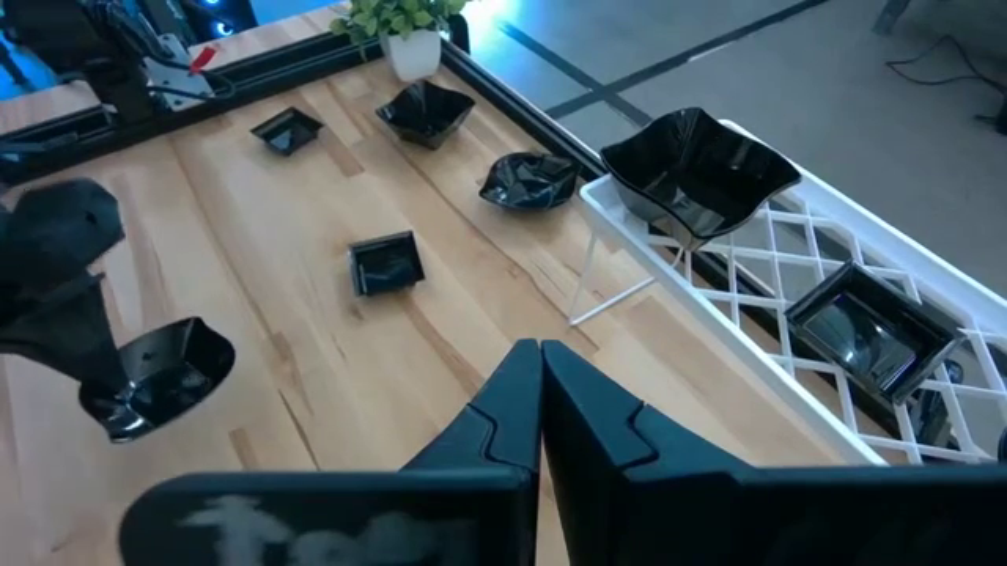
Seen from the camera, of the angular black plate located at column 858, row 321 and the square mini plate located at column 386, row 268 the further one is the square mini plate.
